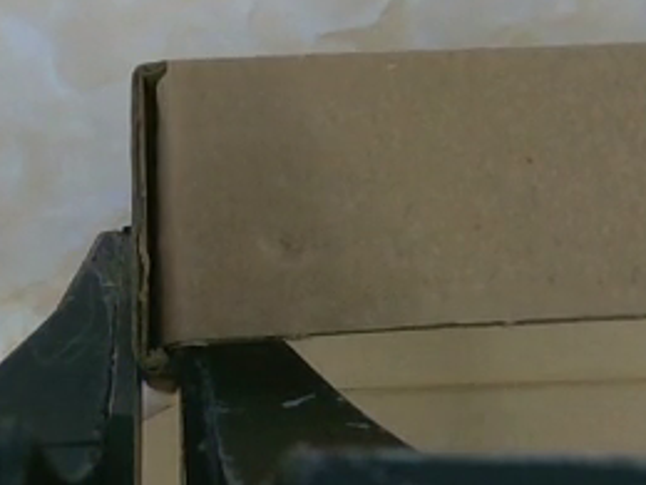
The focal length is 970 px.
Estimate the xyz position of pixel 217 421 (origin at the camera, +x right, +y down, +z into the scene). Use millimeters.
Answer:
(-9, 14, 81)

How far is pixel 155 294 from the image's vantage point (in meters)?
0.093

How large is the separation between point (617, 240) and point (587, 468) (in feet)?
0.214

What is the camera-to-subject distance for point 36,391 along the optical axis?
0.085 m

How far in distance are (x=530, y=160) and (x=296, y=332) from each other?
0.029 meters

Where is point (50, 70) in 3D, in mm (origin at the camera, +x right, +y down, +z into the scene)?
(-69, -44, 239)

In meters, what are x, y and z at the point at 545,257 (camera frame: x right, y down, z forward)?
(0.021, 0.001, 0.097)

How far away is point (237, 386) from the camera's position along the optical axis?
0.294 ft

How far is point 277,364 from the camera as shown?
9.5 centimetres

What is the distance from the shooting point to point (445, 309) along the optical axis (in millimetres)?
94

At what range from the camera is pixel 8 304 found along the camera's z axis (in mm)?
230

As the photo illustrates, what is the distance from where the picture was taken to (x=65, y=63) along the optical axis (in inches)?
9.47

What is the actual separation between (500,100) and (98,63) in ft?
0.537

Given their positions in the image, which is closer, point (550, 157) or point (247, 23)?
point (550, 157)

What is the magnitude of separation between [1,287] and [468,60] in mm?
161

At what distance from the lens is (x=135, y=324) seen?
10.3 centimetres

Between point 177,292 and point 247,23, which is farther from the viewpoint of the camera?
point 247,23

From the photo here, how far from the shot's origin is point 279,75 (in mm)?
99

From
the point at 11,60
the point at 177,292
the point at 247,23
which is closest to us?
the point at 177,292

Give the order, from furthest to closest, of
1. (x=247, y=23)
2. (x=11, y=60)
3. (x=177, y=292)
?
(x=247, y=23), (x=11, y=60), (x=177, y=292)

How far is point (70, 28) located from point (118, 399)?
17.7cm
